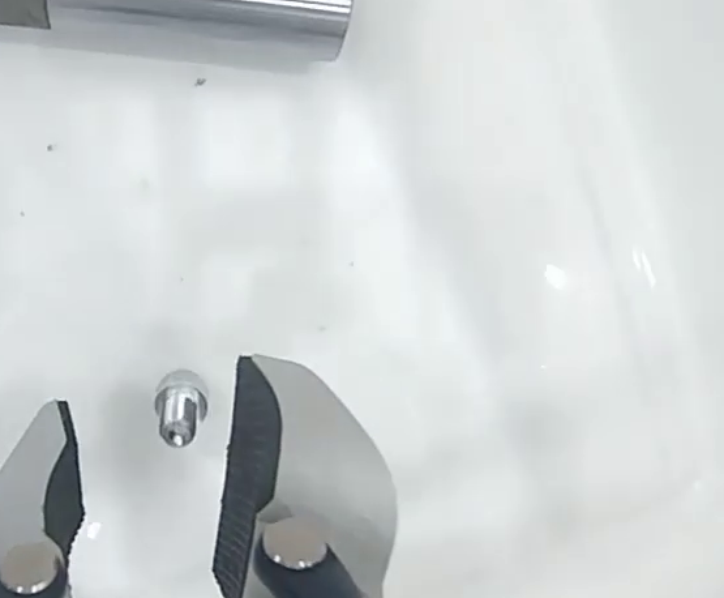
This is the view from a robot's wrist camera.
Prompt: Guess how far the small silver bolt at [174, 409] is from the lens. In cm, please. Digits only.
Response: 14.3

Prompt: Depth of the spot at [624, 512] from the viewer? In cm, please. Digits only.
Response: 18.8

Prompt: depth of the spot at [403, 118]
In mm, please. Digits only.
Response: 142

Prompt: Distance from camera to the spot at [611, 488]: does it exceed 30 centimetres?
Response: no

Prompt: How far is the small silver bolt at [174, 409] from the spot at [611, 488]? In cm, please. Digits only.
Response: 11.9

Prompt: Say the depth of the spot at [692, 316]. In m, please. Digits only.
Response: 0.172

